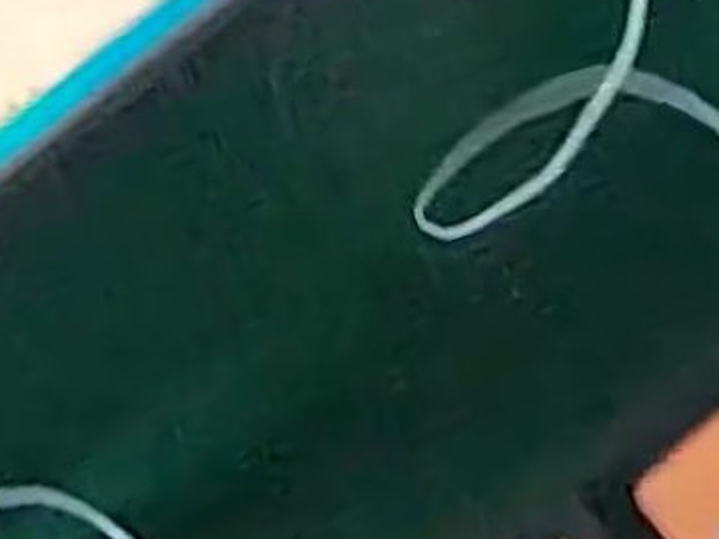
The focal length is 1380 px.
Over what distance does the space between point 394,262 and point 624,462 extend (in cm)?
15.4

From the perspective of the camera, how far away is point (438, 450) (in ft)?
2.297

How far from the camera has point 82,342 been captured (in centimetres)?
71.5

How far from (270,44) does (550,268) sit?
18.0cm

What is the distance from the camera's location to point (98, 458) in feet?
2.348

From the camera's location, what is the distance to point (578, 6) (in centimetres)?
67.1

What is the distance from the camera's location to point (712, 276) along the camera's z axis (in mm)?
686

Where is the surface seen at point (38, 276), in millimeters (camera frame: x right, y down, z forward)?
(-155, 3, 711)

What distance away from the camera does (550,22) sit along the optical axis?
67.4cm

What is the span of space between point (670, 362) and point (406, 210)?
0.155 metres

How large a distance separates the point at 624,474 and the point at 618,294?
0.090m

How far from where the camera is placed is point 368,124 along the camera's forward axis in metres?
0.699

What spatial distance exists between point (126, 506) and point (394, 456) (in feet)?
0.441

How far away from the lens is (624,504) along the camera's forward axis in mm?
681

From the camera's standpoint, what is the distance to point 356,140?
0.701m

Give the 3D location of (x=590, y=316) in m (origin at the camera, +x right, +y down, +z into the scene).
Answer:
(0.118, 0.024, 0.697)

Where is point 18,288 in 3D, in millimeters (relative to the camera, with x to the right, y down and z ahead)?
(-164, 8, 709)
